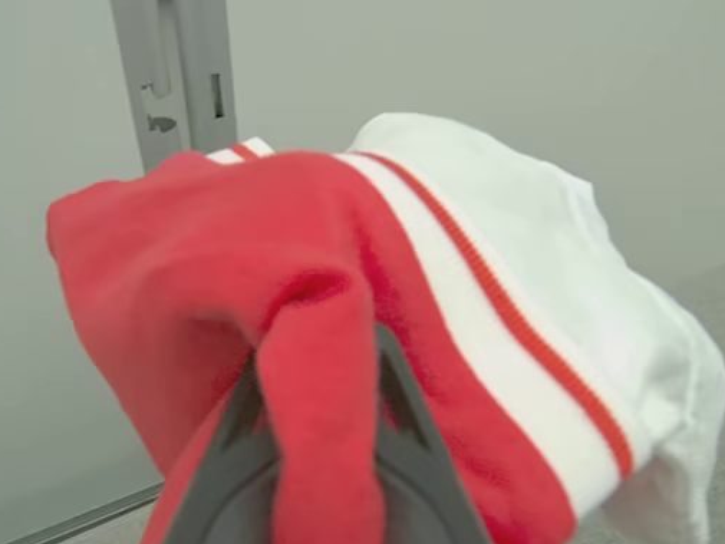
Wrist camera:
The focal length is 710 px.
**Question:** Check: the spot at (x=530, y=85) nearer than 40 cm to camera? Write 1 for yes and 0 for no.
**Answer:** 0

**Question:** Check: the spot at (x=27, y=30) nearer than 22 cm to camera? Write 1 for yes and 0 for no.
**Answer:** 0

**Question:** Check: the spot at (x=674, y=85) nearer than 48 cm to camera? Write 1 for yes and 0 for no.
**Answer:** 0

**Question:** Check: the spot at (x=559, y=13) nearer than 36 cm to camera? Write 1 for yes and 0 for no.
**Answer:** 0

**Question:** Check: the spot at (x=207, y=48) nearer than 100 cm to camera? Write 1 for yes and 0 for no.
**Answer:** 1

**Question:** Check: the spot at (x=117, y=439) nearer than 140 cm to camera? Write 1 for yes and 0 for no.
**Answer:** 1

